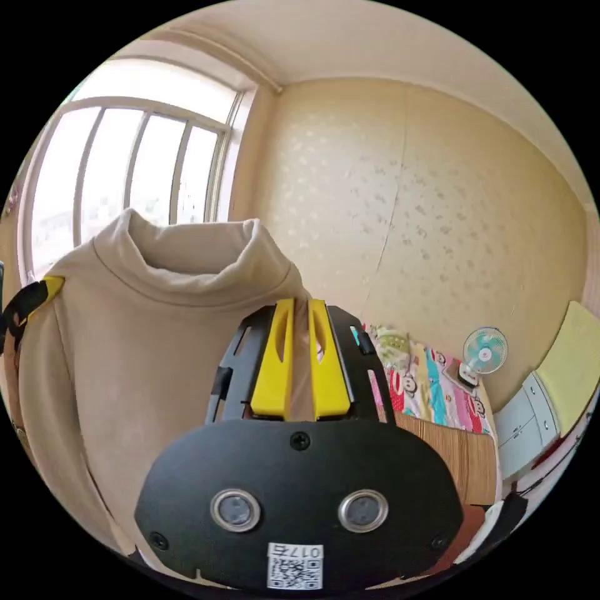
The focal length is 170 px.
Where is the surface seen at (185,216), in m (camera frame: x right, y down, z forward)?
(-1.167, -0.916, 1.437)

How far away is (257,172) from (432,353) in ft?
8.891

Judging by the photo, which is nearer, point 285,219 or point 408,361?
point 408,361

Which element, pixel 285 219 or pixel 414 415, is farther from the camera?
pixel 285 219

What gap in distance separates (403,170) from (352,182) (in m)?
0.473

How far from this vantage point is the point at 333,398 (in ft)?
0.203

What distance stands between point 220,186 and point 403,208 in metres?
1.901

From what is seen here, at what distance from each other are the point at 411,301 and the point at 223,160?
245.2 cm

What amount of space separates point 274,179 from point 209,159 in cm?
78.5

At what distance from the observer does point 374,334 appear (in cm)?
150.5

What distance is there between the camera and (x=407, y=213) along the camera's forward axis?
1.174 meters

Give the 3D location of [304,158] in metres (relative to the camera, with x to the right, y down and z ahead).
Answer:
(0.057, -1.499, 1.406)

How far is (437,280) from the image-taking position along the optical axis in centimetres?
121.4

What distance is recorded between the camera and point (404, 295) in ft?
4.657

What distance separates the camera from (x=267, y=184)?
1693mm

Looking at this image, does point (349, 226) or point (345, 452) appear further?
point (349, 226)

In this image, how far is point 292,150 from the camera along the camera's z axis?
142.0 cm

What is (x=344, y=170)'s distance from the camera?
4.235 feet

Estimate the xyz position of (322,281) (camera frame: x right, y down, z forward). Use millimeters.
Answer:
(254, -252, 1800)

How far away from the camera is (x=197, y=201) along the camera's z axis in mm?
1482

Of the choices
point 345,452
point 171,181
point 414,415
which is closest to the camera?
point 345,452

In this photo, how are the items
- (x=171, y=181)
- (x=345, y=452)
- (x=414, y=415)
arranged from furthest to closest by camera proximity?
(x=171, y=181) → (x=414, y=415) → (x=345, y=452)

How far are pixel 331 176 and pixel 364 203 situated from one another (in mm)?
418
